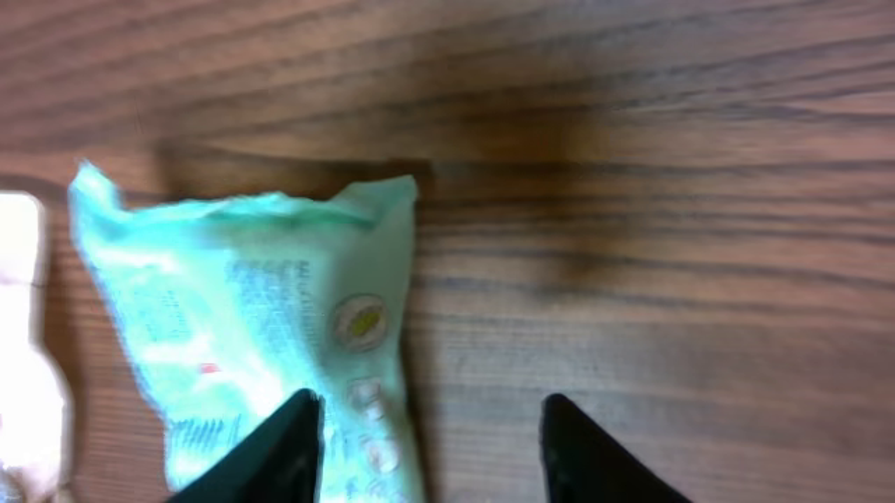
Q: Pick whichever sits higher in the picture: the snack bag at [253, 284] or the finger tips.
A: The snack bag at [253, 284]
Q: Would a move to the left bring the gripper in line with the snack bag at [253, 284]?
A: Yes
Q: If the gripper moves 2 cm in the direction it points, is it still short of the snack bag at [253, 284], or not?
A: No
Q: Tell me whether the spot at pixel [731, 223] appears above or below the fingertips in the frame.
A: Above
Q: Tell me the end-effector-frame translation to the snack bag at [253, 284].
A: 3.8 cm to the left, 2.7 cm up and 0.7 cm forward
